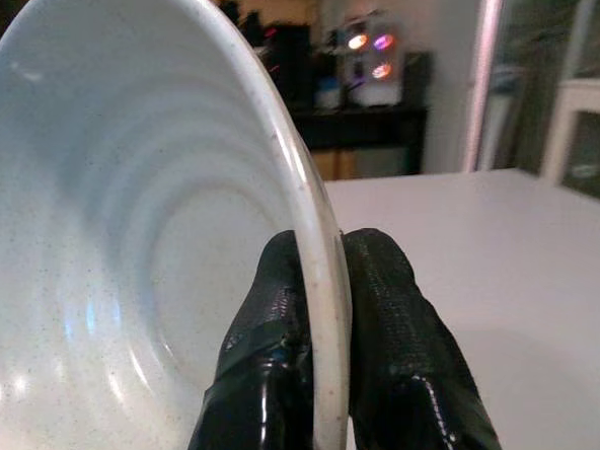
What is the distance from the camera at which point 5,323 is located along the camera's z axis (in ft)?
0.47

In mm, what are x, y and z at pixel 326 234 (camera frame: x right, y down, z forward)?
(4, 1, 62)

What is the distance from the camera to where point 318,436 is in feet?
0.20

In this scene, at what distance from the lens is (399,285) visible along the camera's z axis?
67mm

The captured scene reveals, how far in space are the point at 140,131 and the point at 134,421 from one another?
0.309ft

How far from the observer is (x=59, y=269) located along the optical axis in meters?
0.15

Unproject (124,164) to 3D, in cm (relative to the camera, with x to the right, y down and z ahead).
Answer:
(-6.0, -2.0, 13.8)

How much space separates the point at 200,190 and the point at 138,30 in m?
0.05

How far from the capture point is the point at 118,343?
5.72 inches

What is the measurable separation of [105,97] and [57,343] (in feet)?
0.29

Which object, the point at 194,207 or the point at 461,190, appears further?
the point at 461,190

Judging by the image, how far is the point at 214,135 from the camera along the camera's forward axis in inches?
4.54

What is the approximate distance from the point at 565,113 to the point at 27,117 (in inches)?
49.46

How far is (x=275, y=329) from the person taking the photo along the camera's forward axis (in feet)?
0.20

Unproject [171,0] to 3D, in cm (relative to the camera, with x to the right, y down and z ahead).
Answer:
(-2.2, -3.9, 7.0)

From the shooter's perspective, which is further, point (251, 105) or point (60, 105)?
point (60, 105)

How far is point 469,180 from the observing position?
0.89m

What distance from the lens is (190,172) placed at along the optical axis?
0.419ft

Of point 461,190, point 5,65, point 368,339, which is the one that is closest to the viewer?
point 368,339

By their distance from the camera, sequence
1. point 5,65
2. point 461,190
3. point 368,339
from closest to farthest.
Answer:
point 368,339 < point 5,65 < point 461,190

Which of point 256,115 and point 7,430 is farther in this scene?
point 7,430

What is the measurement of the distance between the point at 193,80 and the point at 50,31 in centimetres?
4.0

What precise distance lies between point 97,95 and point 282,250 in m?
0.09
